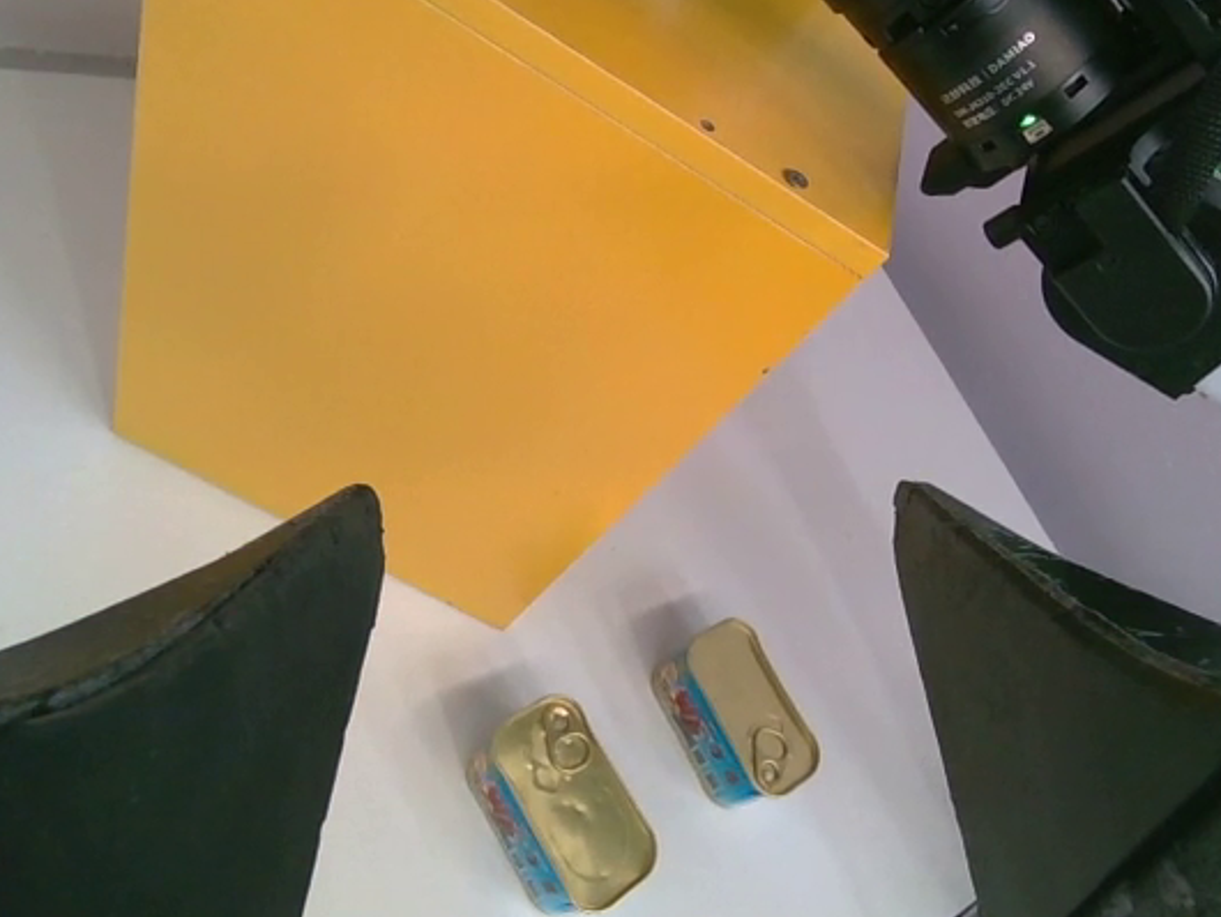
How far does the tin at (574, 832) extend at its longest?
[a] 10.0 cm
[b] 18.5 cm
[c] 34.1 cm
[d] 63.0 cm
a
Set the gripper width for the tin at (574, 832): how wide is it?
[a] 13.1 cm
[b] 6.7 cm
b
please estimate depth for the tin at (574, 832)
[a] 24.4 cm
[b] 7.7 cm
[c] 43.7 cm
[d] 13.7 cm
c
